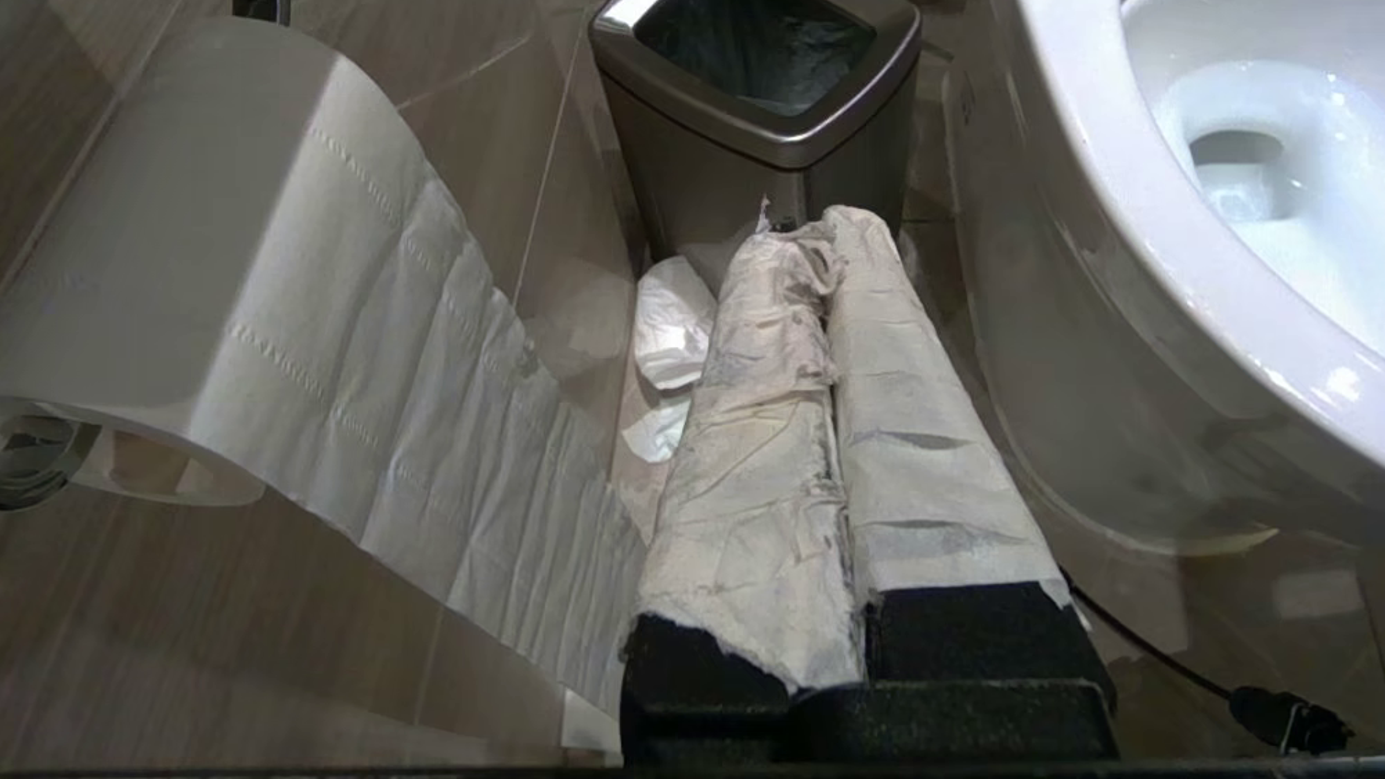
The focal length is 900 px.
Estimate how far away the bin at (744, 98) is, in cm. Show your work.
Actual span: about 23.9 cm
Endpoints: (619, 136), (917, 47)
Span in pixels = sqrt((917 - 619)^2 + (136 - 47)^2) = 311 px
Distance from the camera = focal length * actual span / span in pixels = 900 * 23.9 / 311 = 69.2 cm
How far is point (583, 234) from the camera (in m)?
0.726
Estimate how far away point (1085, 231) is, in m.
0.424
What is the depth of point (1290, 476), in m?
0.377
